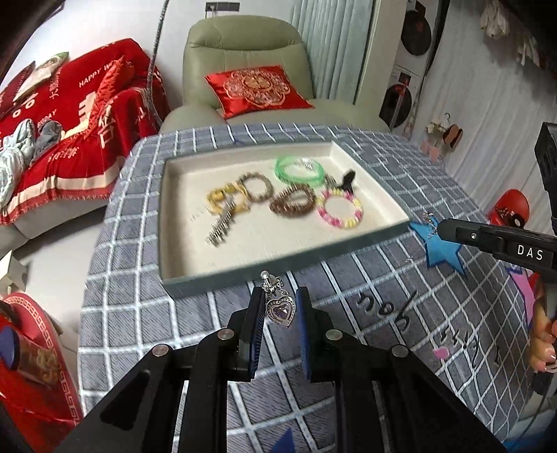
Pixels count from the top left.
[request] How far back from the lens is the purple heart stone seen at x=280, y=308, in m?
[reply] 0.125 meters
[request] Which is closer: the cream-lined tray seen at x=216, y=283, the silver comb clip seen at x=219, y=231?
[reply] the cream-lined tray
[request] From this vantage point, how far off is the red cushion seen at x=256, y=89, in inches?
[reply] 30.7 inches
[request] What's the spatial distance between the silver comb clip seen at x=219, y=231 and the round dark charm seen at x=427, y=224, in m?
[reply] 0.308 meters
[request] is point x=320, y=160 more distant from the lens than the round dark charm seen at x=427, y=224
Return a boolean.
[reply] true
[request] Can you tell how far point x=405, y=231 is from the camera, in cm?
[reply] 26.9 centimeters
